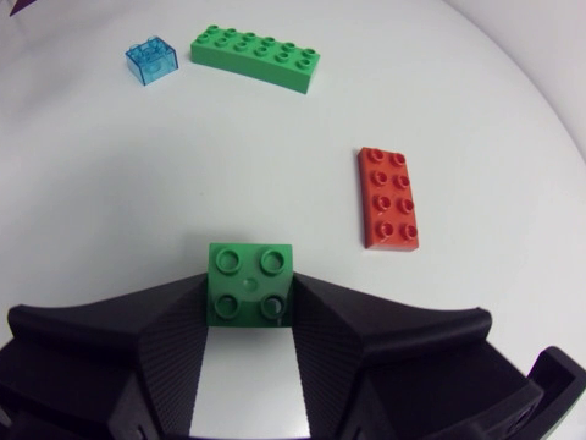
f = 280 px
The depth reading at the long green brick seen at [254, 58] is 17cm.
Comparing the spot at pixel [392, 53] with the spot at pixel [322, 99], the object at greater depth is the spot at pixel [392, 53].
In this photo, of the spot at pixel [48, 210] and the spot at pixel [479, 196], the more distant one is the spot at pixel [479, 196].
